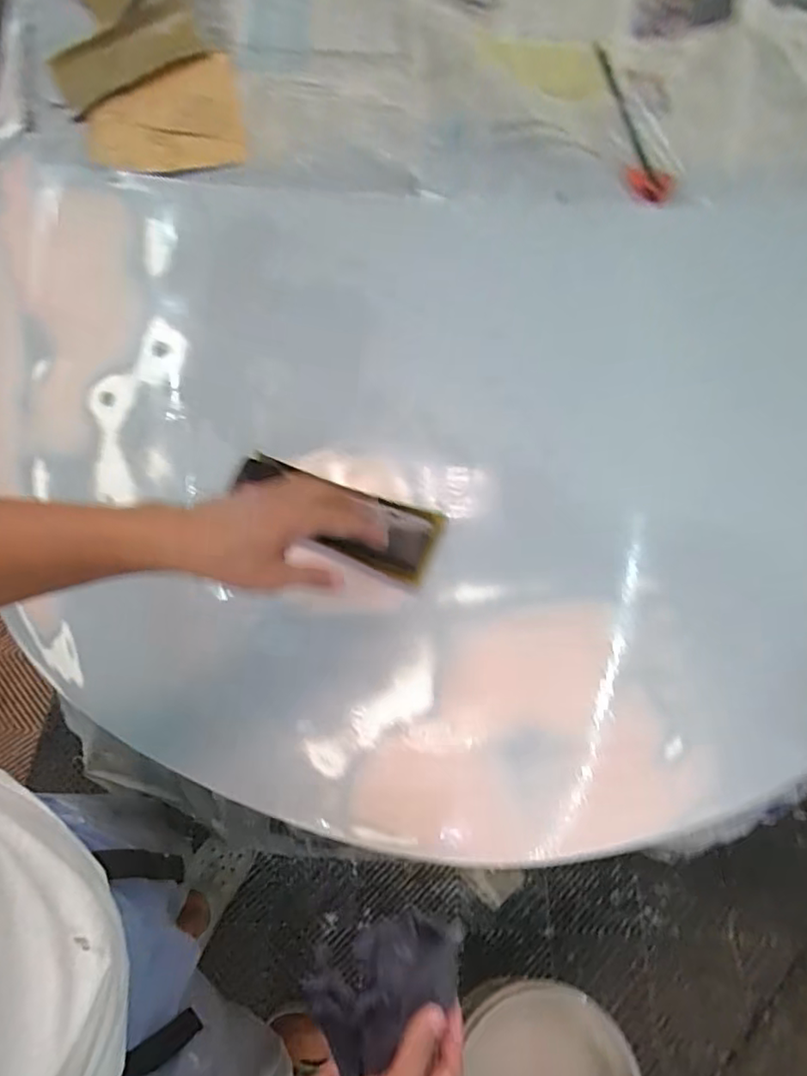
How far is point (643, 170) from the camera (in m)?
0.781
